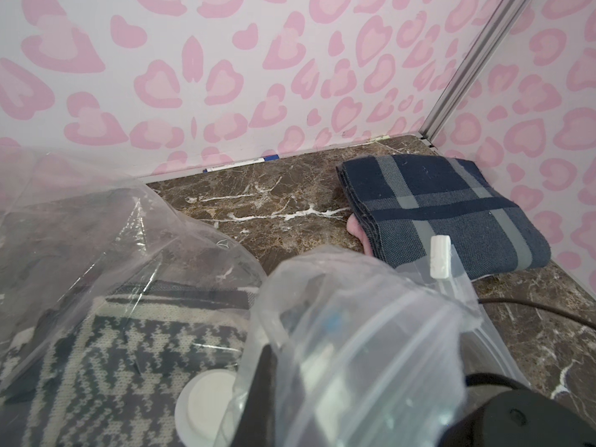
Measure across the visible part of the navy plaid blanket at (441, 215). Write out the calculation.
Real size: about 29.4 cm
Opposite edges: (349, 202), (537, 229)
Size in pixels = sqrt((537 - 349)^2 + (229 - 202)^2) = 190 px
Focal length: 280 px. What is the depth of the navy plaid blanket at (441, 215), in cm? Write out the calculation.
Depth = focal length * real size / size in pixels = 280 * 29.4 / 190 = 43.3 cm
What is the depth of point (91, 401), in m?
0.23
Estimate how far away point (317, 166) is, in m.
0.53
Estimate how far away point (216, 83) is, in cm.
40.6
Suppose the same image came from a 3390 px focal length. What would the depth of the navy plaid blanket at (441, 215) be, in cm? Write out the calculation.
Depth = focal length * real size / size in pixels = 3390 * 29.4 / 190 = 524.6 cm
